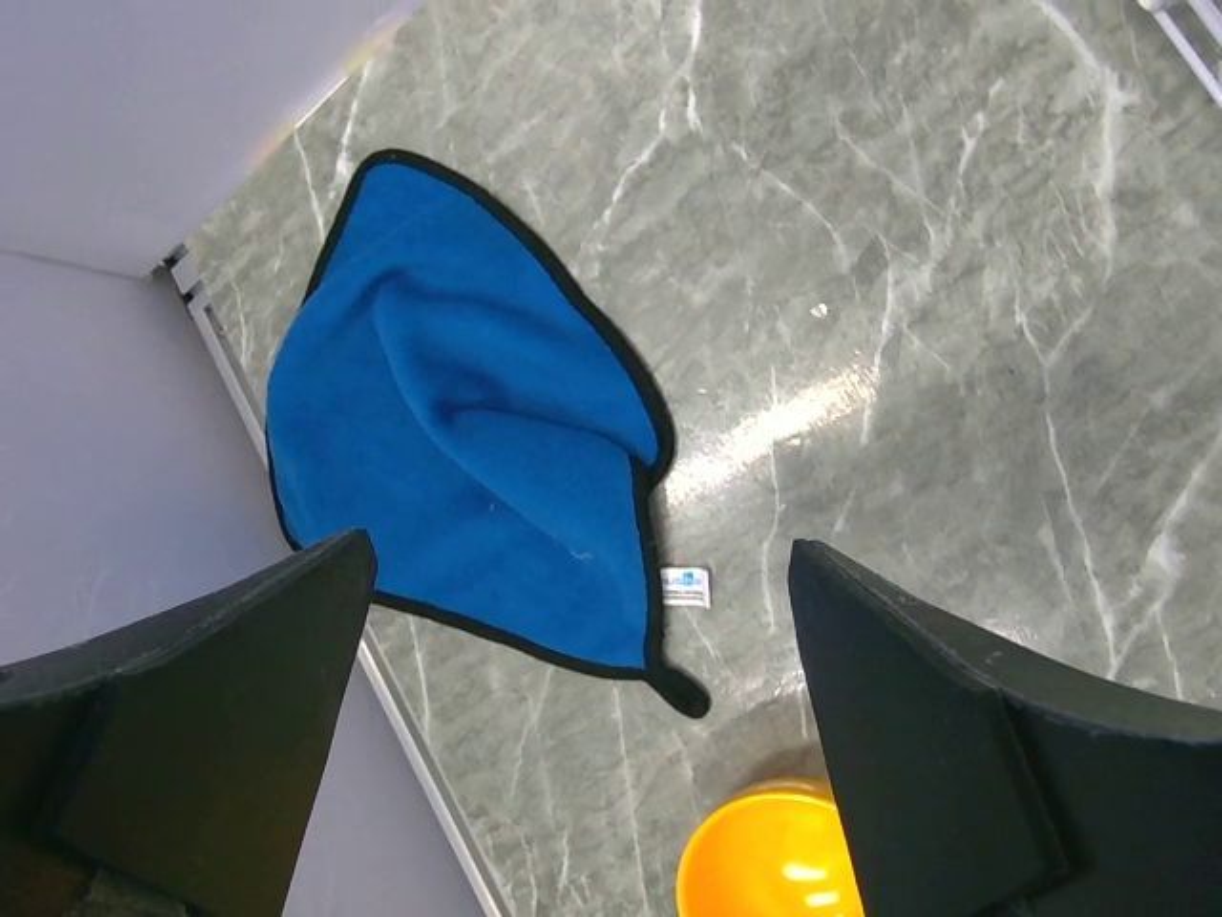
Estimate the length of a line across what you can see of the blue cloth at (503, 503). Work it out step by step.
Physical size ~ 20.1 cm
Edges: (453, 623), (590, 302)
Size in the image = sqrt((590 - 453)**2 + (623 - 302)**2) = 349 px
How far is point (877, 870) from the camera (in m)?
0.100
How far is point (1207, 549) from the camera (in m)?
0.308
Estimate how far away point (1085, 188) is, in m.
0.315
